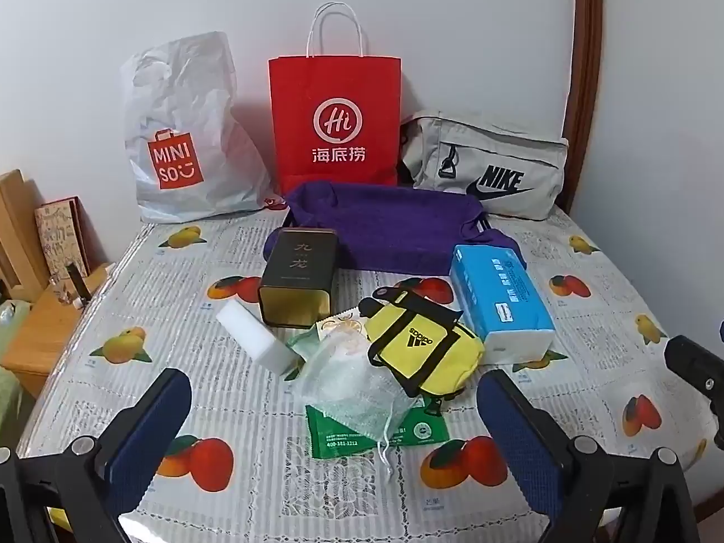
How far off is the tissue pack at (x=502, y=311) from whoever took this picture? (in m) Tell me briefly.
0.328 m, roughly.
Estimate the distance from the camera to the purple towel at (x=385, y=227). (in m) Tell me briefly.
The purple towel at (x=385, y=227) sits about 0.563 m away.
Looking at the dark tin at (x=299, y=280), how wide is it? (in m) Tell me briefly.
0.078 m wide.
which one closer to camera, the yellow pouch at (x=424, y=350) or the bench at (x=241, y=517)? Tell me briefly.
The closer one is the bench.
Range to the dark tin at (x=299, y=280)? (in m) Tell me briefly.
About 0.362 m.
Tell me how far into the scene the white sponge at (x=263, y=339) sits, measured from the camera. (in m) Tell me briefly.
Close to 0.308 m.
The white sponge at (x=263, y=339) to the tissue pack at (x=502, y=311), how far? (in m) Tell me briefly.
Somewhere around 0.244 m.
